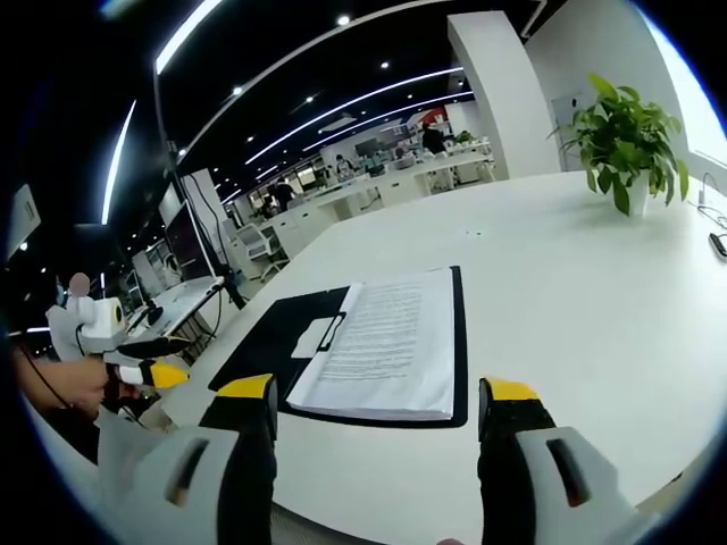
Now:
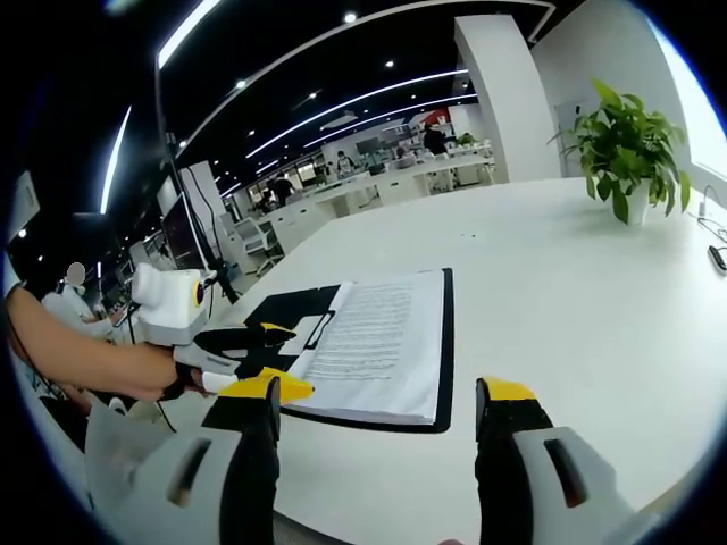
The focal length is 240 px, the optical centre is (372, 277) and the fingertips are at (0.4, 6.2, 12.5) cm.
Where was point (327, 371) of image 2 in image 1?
[342, 372]
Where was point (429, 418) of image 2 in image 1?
[447, 413]
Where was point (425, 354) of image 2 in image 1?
[439, 351]
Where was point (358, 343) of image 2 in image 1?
[372, 343]
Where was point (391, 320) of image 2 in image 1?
[403, 319]
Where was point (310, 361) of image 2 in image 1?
[325, 363]
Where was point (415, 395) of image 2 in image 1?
[432, 392]
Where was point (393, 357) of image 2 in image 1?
[408, 355]
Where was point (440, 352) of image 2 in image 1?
[453, 349]
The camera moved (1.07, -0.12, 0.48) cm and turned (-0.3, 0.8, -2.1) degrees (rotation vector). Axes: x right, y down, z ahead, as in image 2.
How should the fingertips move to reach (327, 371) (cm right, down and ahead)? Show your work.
Match in image 1: (342, 372)
Lens distortion: small
Without the rotation = (342, 372) rotated by (0.3, -0.8, 2.1) degrees = (335, 370)
Shift in x = 335 − 327 = 8 px, too small to triangulate
Depth ≈ 30.0 cm
Right of the camera ≈ -6.0 cm
Down from the camera ≈ 12.6 cm
Offset = (right, down, depth) − fingertips = (-6.0, 12.6, 30.0) − (0.4, 6.2, 12.5) = (-6.4, 6.4, 17.5) cm
Is that point where the fingertips would close? no
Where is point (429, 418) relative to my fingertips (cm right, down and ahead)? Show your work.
Match in image 1: (447, 413)
Lens distortion: too large to triangulate
Depth ≈ 19.9 cm
Right of the camera ≈ 5.5 cm
Down from the camera ≈ 13.7 cm
Offset = (right, down, depth) − fingertips = (5.5, 13.7, 19.9) − (0.4, 6.2, 12.5) = (5.1, 7.5, 7.4) cm
Is that point where the fingertips would close? no
